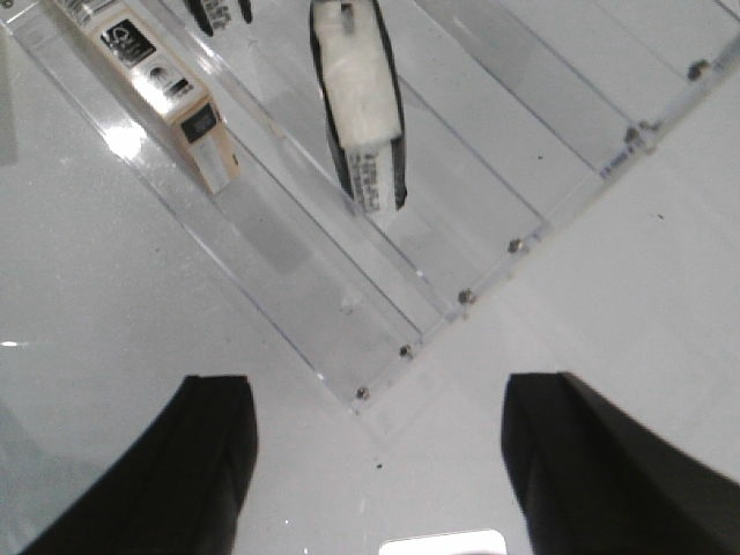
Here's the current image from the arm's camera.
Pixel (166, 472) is 225 mm above the tabletop.
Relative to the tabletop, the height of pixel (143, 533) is 236 mm.
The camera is 315 mm above the tabletop.
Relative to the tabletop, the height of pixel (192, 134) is 74 mm.
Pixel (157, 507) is 231 mm above the tabletop.
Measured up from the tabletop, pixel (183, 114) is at 88 mm.
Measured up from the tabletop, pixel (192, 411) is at 212 mm.
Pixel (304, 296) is 0 mm above the tabletop.
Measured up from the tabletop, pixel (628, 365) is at 0 mm.
